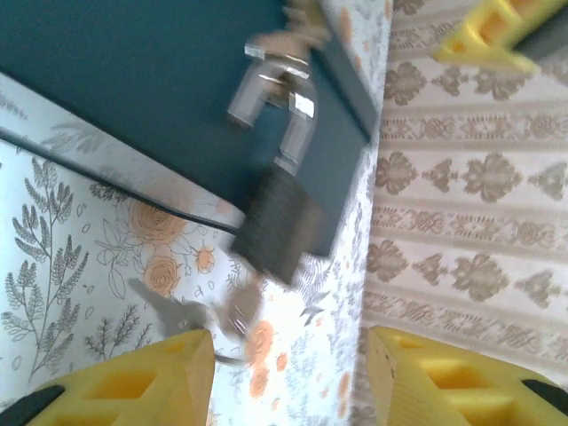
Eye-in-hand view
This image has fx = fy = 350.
Wrist camera up/down from the tool axis toward the padlock at (280, 223) = up
L/R of the key at (240, 309) w.r.t. gripper = left
the padlock at (280, 223) depth along approach from the gripper tips (cm) = 2.1
the key at (240, 309) range from camera (cm) = 30.3
